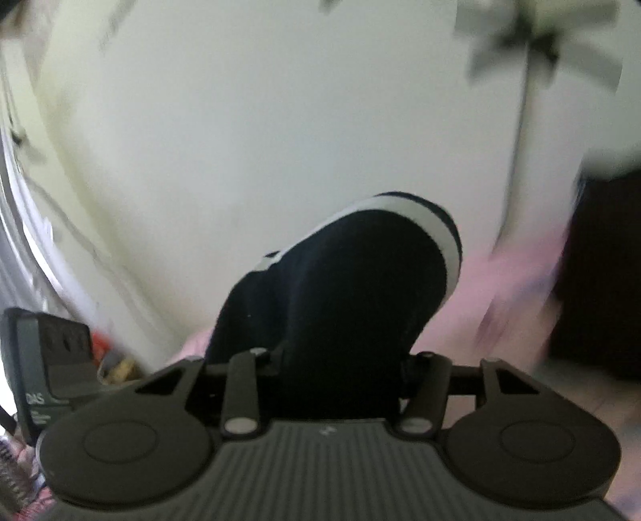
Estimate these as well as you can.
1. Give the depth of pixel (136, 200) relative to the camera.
~56.6 cm.
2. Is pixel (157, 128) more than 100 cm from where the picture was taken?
No.
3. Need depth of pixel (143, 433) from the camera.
~4.4 cm.
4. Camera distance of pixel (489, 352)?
~25.8 cm.
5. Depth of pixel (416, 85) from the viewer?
~28.4 cm.
